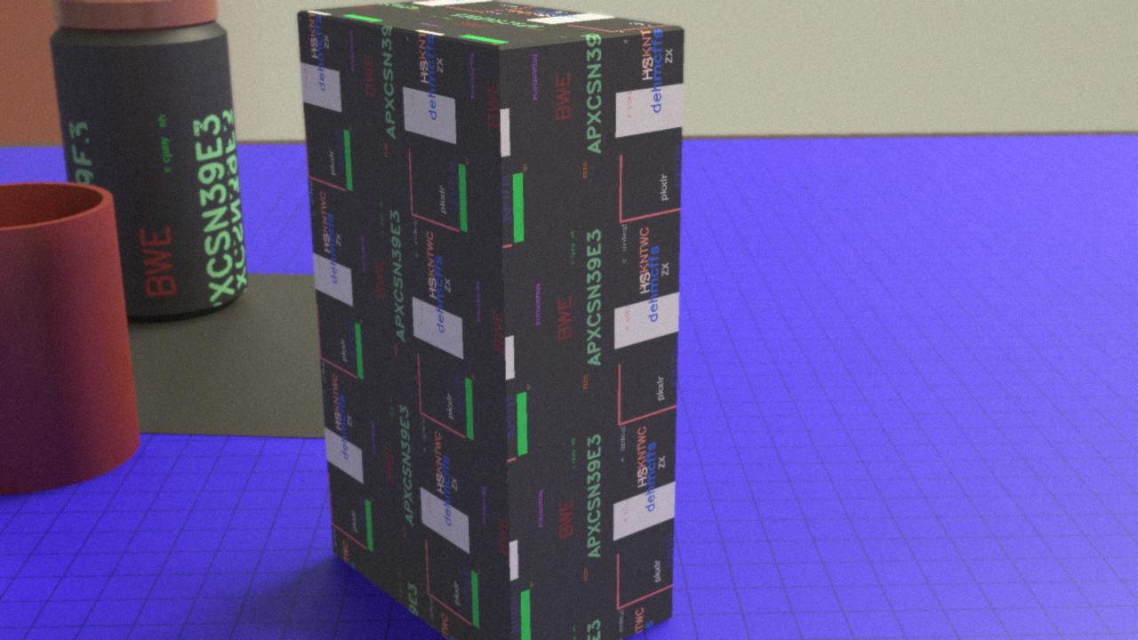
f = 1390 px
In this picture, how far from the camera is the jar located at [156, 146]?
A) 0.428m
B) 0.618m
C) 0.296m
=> B)
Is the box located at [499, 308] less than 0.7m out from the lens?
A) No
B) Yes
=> B)
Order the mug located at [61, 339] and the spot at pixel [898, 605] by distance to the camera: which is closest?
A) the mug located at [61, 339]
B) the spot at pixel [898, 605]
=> B)
